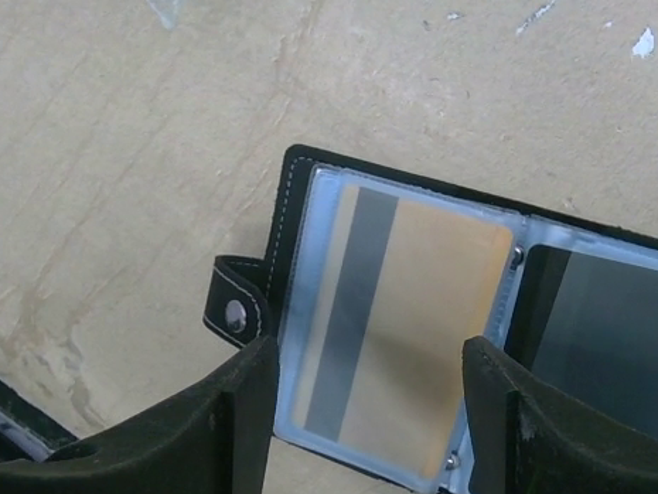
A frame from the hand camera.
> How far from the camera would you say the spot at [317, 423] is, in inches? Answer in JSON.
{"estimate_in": 7.4}
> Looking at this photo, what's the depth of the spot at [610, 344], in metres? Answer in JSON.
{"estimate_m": 0.150}
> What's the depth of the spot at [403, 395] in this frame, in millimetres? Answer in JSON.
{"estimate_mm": 178}
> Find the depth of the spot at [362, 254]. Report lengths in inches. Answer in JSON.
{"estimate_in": 6.9}
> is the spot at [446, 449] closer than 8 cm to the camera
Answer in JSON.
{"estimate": false}
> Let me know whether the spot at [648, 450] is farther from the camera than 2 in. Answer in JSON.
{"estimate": true}
